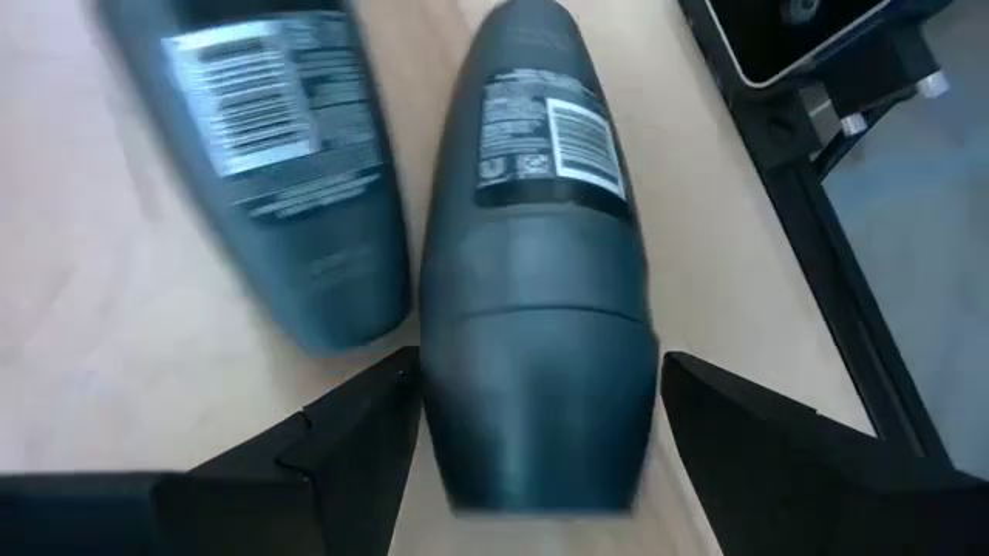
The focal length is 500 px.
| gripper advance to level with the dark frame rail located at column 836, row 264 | 4.1 cm |
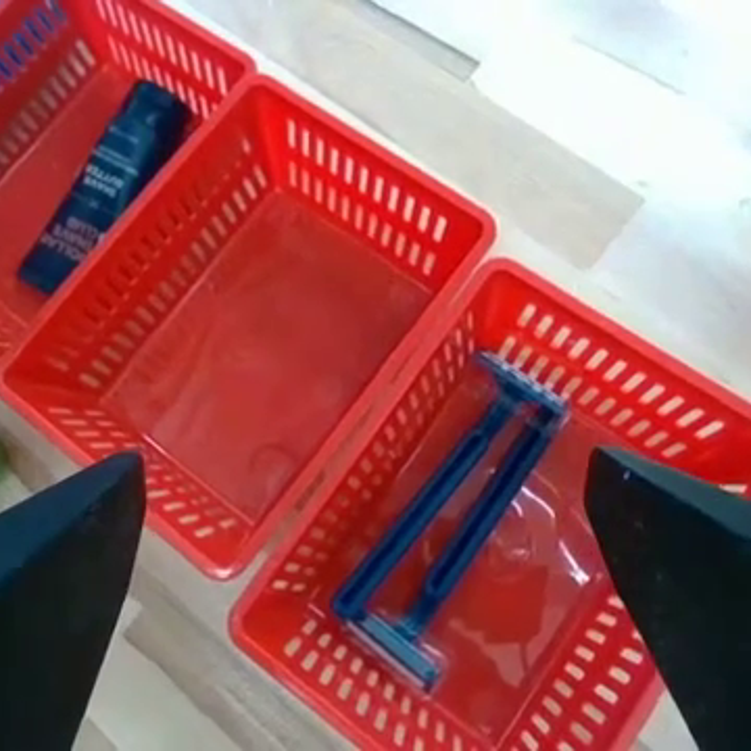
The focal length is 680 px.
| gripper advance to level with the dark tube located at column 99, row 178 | 20.9 cm |
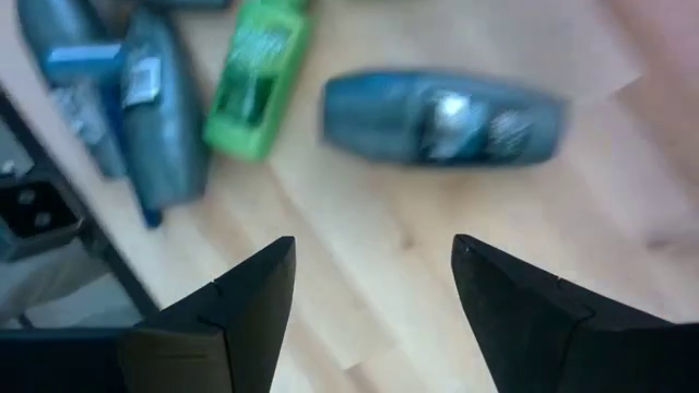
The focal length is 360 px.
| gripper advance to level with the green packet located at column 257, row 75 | 9.5 cm |
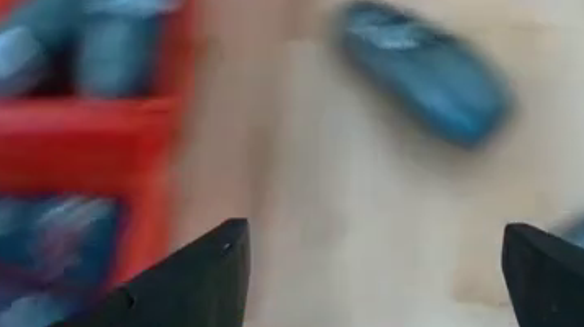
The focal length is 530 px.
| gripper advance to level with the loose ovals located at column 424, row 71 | 14.8 cm |
